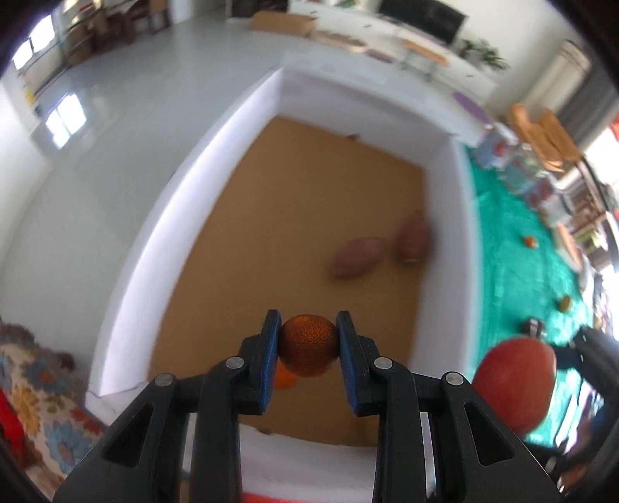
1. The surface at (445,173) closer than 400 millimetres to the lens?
yep
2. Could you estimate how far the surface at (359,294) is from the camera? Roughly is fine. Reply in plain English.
Around 268 millimetres.
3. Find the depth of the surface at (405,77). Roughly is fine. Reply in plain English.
Close to 1601 millimetres.
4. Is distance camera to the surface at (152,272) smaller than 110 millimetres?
nope
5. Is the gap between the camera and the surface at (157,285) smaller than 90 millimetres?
nope
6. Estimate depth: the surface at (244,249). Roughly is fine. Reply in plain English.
It's roughly 264 millimetres from the lens.
